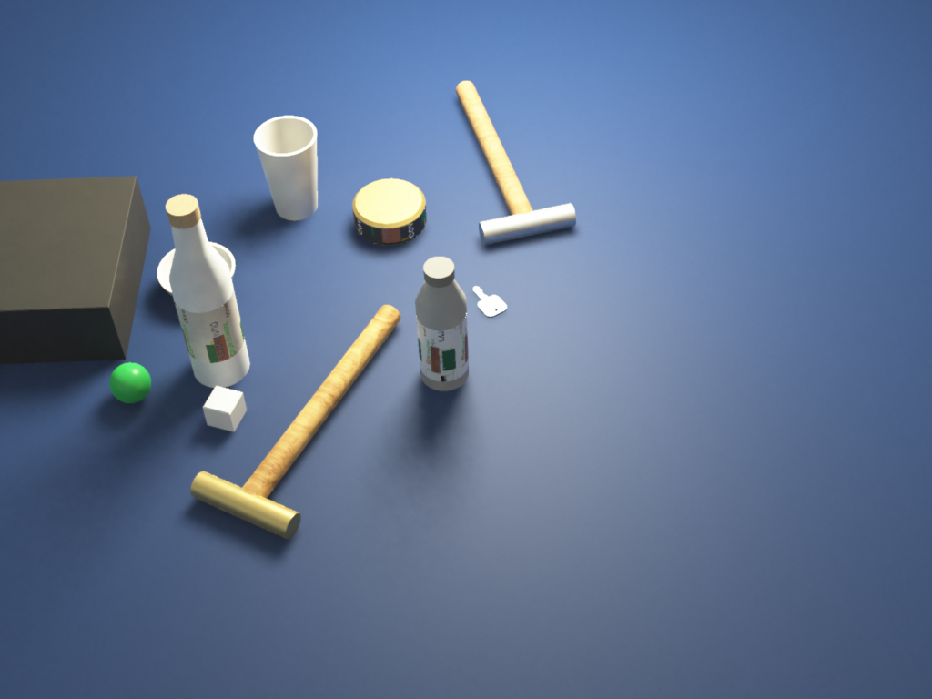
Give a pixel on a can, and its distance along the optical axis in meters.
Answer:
[390, 212], 1.517 meters

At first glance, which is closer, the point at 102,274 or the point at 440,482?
the point at 440,482

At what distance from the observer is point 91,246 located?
4.667 ft

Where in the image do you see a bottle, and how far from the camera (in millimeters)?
[205, 299], 1295 millimeters

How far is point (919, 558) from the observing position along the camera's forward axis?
1.231 meters

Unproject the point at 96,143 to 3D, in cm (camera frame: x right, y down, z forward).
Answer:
(-46.7, -26.1, 167.0)

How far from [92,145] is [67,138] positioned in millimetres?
37

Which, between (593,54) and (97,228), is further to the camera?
(593,54)

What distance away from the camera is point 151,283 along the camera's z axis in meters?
1.499

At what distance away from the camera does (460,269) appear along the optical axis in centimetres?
150.1

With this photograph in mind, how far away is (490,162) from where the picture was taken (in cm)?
159.9

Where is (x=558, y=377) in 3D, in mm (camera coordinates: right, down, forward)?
(97, 29, 1390)

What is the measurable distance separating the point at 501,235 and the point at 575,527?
1.302ft

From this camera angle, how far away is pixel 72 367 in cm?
141.7

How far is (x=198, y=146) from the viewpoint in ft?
5.447

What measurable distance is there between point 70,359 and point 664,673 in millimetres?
709

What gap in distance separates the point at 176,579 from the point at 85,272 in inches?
14.24

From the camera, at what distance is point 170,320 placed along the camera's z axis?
145.9 centimetres

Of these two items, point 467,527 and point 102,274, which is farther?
point 102,274
